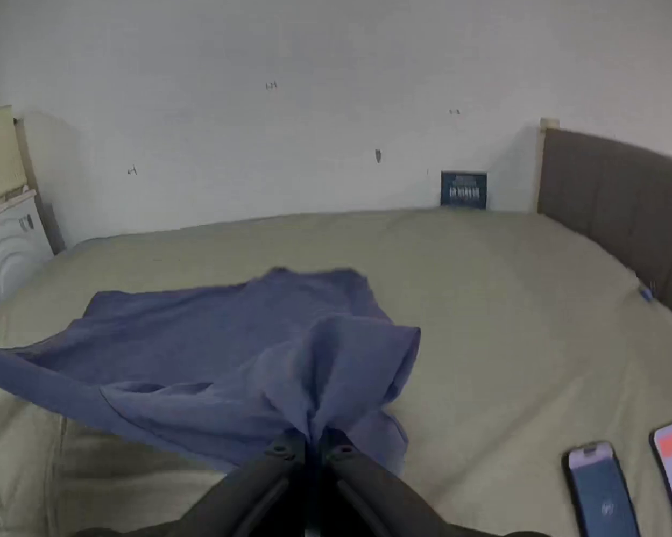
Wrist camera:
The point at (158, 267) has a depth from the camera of 0.74 meters.
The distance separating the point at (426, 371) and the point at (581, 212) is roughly 0.71 meters.
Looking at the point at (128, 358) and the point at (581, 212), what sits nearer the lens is the point at (128, 358).
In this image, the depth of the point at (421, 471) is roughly 0.24 meters.
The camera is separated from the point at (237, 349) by 0.40 meters.
